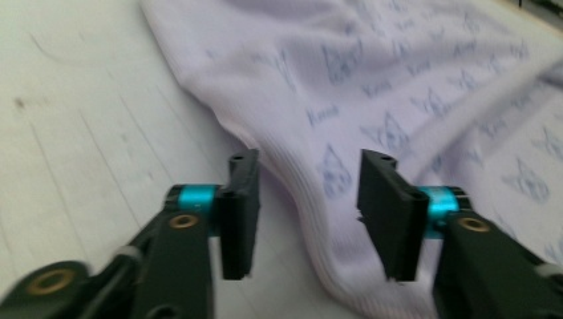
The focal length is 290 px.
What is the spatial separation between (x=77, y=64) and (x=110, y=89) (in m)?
0.03

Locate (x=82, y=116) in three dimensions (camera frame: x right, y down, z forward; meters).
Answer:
(-0.097, -0.021, 0.140)

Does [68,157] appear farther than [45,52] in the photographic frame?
No

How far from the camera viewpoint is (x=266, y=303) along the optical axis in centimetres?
10.9

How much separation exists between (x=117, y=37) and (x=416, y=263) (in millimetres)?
201

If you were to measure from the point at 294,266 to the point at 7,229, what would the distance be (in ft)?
0.35

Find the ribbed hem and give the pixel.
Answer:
[319,219]

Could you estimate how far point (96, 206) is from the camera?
0.381 feet

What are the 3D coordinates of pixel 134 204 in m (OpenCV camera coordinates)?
(-0.061, 0.019, 0.120)

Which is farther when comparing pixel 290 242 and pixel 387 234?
pixel 290 242

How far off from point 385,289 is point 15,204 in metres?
0.14

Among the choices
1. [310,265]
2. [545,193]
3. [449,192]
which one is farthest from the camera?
[545,193]

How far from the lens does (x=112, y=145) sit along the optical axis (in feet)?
0.44

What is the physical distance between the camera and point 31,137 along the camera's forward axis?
127 mm

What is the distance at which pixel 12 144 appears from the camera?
0.407ft

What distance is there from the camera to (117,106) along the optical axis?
5.80 inches

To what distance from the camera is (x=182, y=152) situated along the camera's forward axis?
0.459 feet

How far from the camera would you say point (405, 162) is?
0.16 metres
